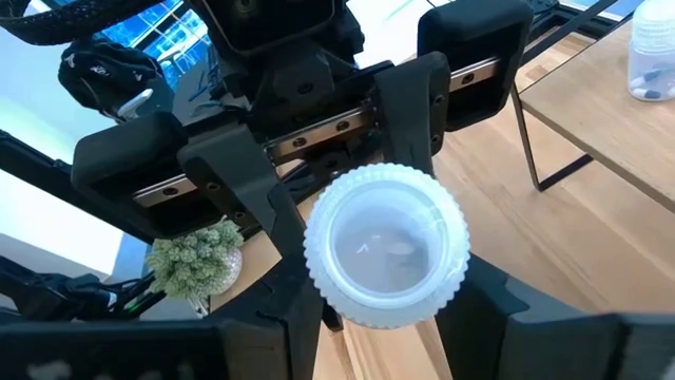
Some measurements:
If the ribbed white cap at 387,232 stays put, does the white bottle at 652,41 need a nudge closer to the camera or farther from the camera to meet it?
Closer
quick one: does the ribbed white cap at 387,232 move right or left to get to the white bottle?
Right
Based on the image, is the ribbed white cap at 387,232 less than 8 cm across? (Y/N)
Y
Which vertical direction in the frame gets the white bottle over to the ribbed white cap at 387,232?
Down
